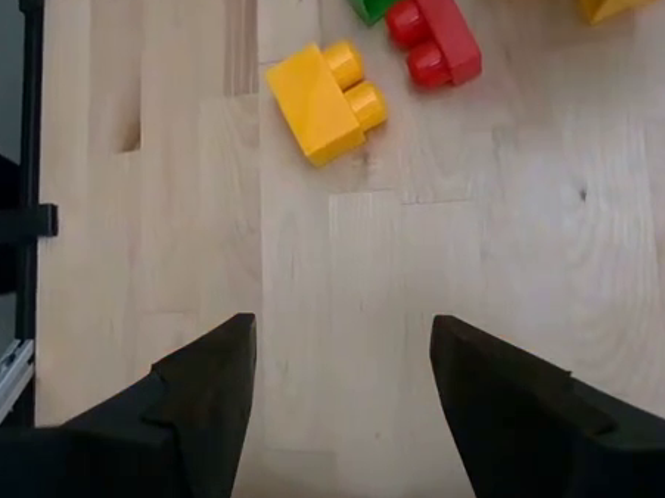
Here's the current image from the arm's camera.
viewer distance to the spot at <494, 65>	30.3 cm
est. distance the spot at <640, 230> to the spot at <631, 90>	8.2 cm
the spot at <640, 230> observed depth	27.9 cm
